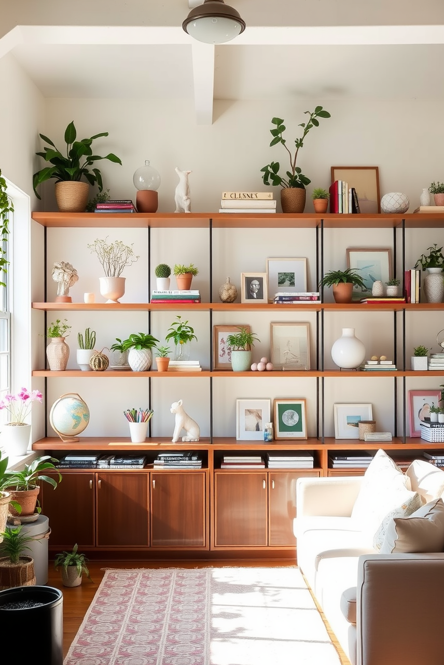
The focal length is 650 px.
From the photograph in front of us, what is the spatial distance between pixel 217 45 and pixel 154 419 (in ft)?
8.69

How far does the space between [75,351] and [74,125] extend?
1691 millimetres

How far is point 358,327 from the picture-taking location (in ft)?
16.2

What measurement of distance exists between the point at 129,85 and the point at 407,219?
7.26ft

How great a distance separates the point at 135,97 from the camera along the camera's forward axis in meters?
4.86

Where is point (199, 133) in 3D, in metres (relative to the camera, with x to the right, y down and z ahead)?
(-0.17, -1.51, 4.93)

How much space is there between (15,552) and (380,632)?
6.20 ft

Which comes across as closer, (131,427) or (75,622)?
(75,622)

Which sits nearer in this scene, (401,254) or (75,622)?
(75,622)

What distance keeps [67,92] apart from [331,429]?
3.19 meters

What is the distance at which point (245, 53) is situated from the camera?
13.4ft

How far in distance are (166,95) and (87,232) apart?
3.88 feet

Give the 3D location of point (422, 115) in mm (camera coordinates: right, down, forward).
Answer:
(1535, -1664, 4925)

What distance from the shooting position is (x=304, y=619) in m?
3.53

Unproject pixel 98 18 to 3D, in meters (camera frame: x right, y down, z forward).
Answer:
(-0.63, -1.60, 3.31)

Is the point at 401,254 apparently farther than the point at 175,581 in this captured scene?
Yes

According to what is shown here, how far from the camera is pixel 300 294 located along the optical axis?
181 inches

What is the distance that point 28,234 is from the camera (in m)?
4.51

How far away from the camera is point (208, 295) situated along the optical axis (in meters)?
4.91

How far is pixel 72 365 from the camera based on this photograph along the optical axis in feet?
16.1

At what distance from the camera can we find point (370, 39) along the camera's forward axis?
3439mm
